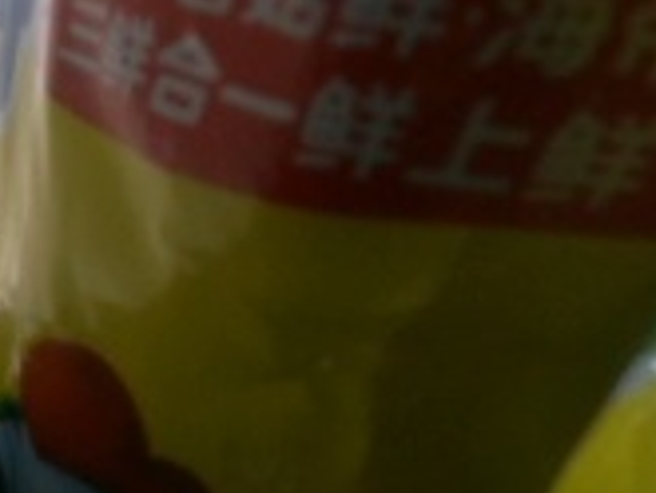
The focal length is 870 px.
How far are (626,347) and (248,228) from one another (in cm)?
2.4

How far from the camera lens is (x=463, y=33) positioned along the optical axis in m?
0.047

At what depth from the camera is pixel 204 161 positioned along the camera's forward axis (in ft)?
0.172

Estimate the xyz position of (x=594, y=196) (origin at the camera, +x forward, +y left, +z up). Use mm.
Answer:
(51, -15, 3)

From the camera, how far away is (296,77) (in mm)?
49

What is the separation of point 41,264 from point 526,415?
34mm

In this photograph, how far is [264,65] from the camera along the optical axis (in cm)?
4.9

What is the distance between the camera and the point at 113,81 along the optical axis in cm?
5.4

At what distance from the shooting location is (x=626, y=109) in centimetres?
4.9

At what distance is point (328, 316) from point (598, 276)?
0.62 inches

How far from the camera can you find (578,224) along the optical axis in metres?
0.052

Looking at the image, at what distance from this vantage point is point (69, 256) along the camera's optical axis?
0.194 feet

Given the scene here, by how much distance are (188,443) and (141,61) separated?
0.026 metres

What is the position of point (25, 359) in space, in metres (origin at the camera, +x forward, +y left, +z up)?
(0.063, 0.023, -0.009)

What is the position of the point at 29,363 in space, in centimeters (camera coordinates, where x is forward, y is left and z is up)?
(6.3, 2.2, -0.9)

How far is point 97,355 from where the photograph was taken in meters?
0.060
